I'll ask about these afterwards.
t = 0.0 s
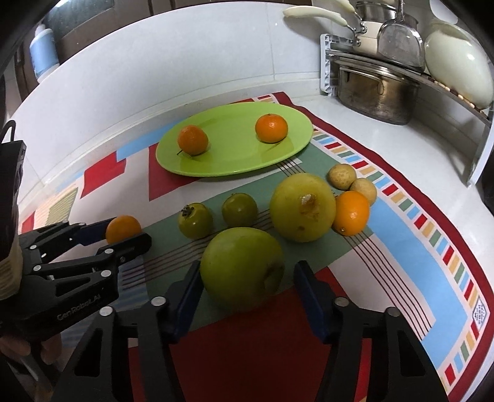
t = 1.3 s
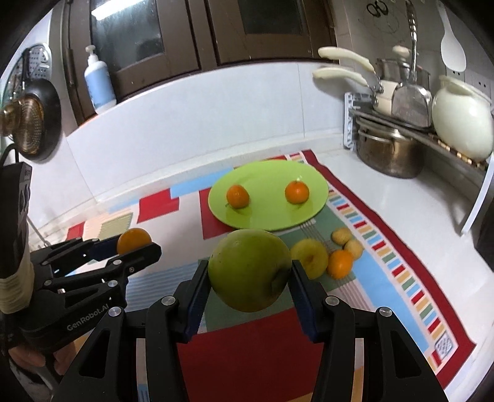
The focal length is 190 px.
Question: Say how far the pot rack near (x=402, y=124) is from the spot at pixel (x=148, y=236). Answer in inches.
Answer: Roughly 17.9 inches

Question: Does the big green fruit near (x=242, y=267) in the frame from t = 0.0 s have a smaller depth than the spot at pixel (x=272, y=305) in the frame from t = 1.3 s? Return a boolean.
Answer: True

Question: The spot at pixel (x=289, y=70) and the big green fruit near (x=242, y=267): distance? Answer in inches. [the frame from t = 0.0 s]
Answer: Roughly 17.5 inches

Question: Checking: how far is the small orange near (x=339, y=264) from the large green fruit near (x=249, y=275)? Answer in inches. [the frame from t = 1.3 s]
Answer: Roughly 5.9 inches

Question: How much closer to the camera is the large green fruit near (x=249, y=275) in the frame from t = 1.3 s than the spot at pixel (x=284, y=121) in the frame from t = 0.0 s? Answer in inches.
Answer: 4.9 inches

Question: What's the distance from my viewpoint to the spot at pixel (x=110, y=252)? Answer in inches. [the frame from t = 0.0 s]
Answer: Roughly 4.2 inches

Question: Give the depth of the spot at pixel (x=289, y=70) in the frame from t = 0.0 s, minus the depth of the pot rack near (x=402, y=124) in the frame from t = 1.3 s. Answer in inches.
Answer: 3.3 inches

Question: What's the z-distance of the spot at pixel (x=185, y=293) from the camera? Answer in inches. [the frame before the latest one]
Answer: Roughly 3.3 inches

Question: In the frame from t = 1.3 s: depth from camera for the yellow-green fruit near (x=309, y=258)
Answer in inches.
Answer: Roughly 7.4 inches

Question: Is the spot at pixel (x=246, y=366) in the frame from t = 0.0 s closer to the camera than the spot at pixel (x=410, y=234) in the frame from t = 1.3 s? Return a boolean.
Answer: True

